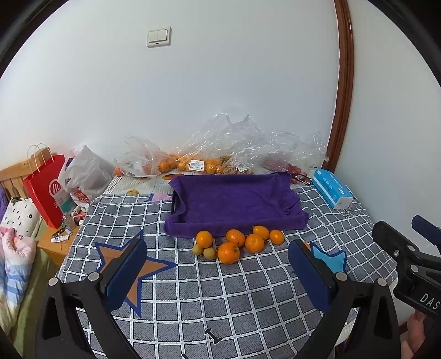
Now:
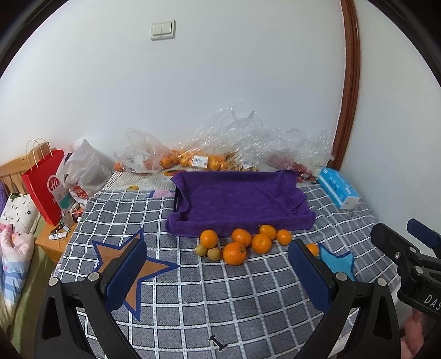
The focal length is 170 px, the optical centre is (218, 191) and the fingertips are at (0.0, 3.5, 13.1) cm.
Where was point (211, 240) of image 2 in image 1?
[206, 240]
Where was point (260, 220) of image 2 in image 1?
[254, 221]
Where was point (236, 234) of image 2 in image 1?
[230, 235]
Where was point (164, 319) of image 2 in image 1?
[163, 314]
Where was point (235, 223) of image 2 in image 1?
[230, 224]
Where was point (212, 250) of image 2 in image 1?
[208, 250]
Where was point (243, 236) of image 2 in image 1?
[237, 237]
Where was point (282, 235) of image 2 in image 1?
[274, 235]
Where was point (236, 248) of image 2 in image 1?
[230, 247]
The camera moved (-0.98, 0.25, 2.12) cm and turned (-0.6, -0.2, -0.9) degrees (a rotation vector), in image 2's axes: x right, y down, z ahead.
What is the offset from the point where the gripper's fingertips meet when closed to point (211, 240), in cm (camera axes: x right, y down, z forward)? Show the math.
Match in image 1: (206, 240)
Lens distortion: small
With the camera's turn undone = (206, 240) rotated by (0.6, 0.2, 0.9) degrees = (206, 238)
Disparity in x = 206 - 211 = -5 px, too small to triangulate
Estimated depth ≈ 29.0 cm
Right of the camera = (x - centre x) × depth / focal length = (211 - 218) × 29.0 / 170 = -1.2 cm
Down from the camera = (y - centre y) × depth / focal length = (240 - 191) × 29.0 / 170 = 8.4 cm
Offset = (right, down, depth) - fingertips = (-1.2, 8.4, 29.0) - (0.0, 3.5, 13.1) = (-1.2, 4.9, 15.9) cm
If I closed now, would that point be between the fingertips? no
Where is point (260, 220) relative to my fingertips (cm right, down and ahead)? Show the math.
Match in image 1: (254, 221)
Lens distortion: small
With the camera's turn undone = (254, 221) rotated by (0.6, 0.2, 0.9) degrees = (254, 220)
Disparity in x = 254 - 260 = -6 px, too small to triangulate
Estimated depth ≈ 34.3 cm
Right of the camera ≈ 8.9 cm
Down from the camera ≈ 6.0 cm
Offset = (right, down, depth) - fingertips = (8.9, 6.0, 34.3) - (0.0, 3.5, 13.1) = (8.9, 2.5, 21.2) cm
If I closed now, would that point be between the fingertips? no
